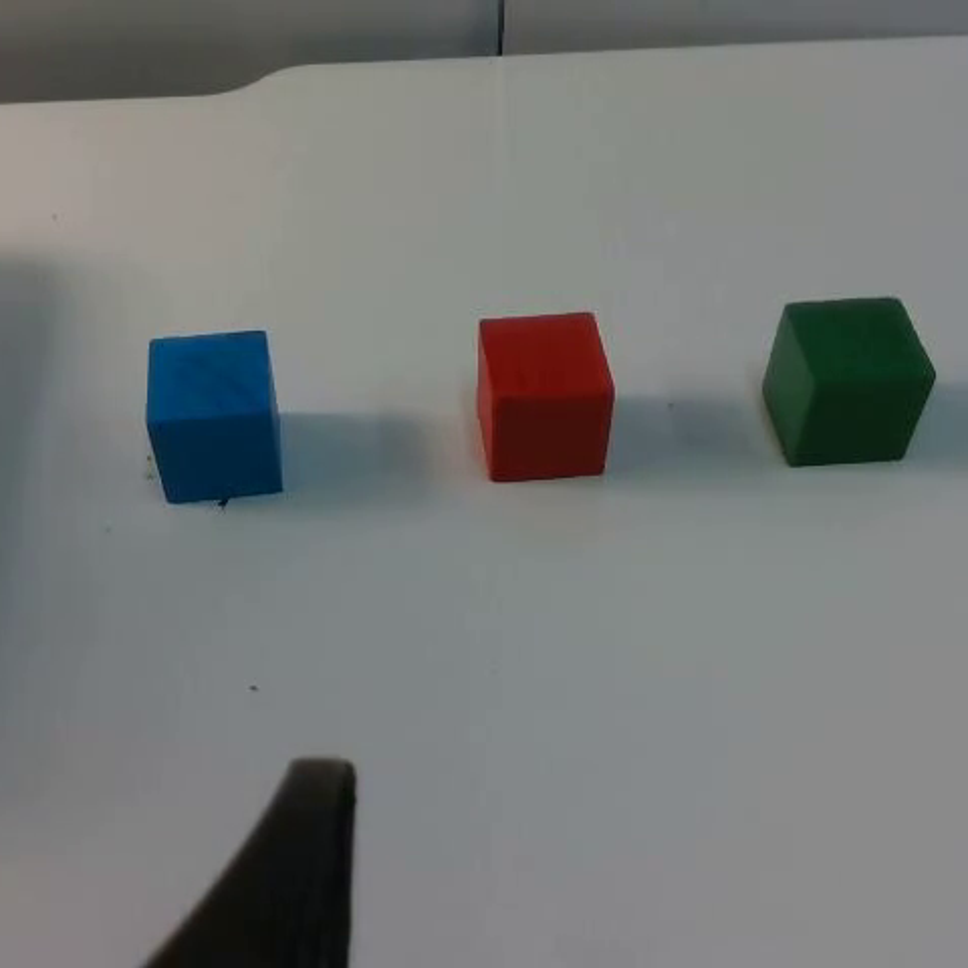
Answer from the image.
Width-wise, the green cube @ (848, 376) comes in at 7 centimeters.
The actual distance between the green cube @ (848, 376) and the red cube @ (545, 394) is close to 12 centimeters.
